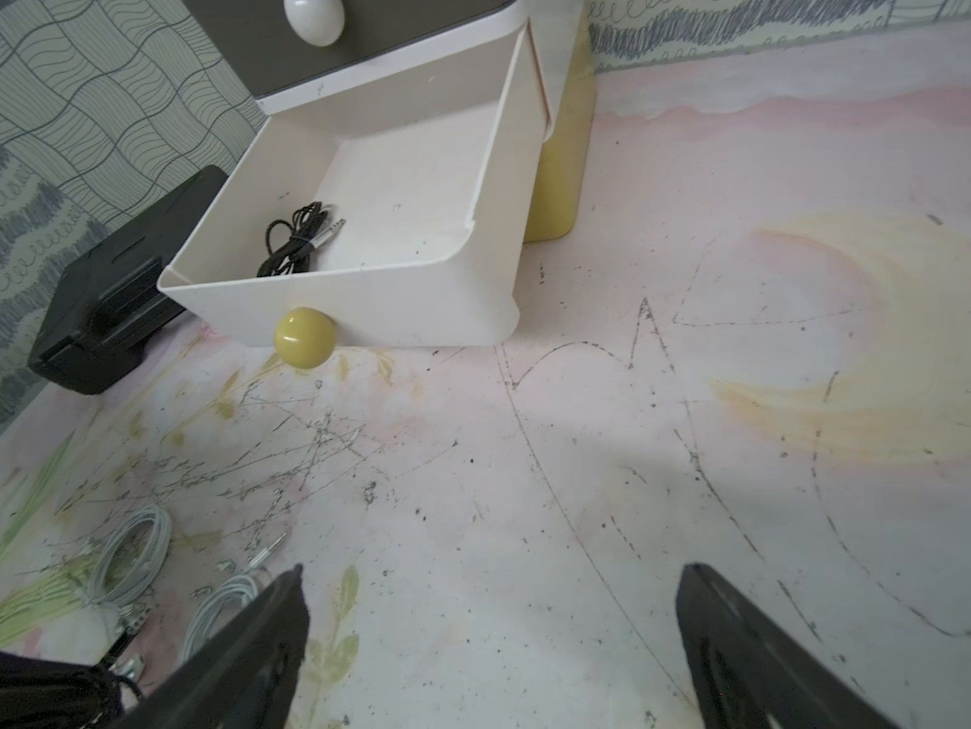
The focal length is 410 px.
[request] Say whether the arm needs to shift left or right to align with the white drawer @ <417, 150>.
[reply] left
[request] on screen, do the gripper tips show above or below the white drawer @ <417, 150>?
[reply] below
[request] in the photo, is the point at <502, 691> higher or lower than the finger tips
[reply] lower
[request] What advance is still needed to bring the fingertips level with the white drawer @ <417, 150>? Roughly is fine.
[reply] 27 cm
